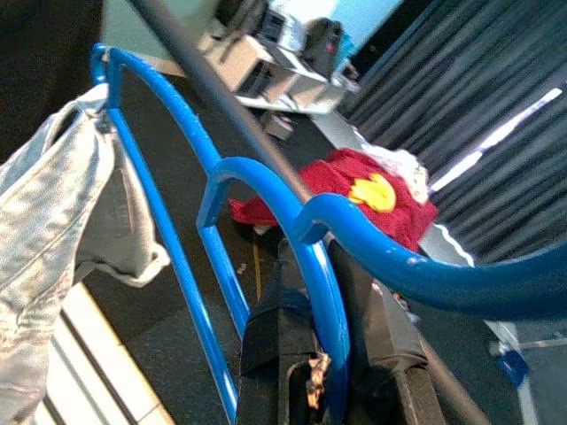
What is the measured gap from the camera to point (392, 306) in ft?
0.230

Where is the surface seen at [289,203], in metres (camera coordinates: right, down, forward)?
(0.001, -0.001, 0.077)

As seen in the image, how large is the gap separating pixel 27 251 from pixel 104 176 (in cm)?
6.4

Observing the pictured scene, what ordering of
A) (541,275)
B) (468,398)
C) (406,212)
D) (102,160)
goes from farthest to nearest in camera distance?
1. (406,212)
2. (102,160)
3. (468,398)
4. (541,275)

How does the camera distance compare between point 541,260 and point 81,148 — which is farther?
point 81,148

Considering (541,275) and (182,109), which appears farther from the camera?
(182,109)

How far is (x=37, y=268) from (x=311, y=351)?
0.216m

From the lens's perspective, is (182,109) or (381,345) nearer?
(381,345)

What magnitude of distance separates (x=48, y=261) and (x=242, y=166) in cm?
18.4

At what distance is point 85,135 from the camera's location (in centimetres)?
18.3

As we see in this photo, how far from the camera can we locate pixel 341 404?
0.065m

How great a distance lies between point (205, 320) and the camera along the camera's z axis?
190 millimetres

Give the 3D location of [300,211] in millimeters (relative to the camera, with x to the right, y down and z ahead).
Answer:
(3, 0, 73)

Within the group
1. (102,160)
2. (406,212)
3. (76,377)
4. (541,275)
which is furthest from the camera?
(406,212)

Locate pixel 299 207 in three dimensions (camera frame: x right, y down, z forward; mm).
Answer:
(3, 0, 76)

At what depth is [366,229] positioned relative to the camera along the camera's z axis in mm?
60

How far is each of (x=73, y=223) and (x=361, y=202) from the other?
123.0 centimetres

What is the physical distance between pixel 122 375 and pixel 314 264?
3.320 ft

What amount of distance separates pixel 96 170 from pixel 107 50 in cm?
6.5

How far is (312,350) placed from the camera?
6.4 centimetres

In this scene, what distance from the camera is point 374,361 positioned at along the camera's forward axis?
0.062 m

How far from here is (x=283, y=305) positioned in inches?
2.72

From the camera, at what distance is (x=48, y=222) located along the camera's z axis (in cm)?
18.7
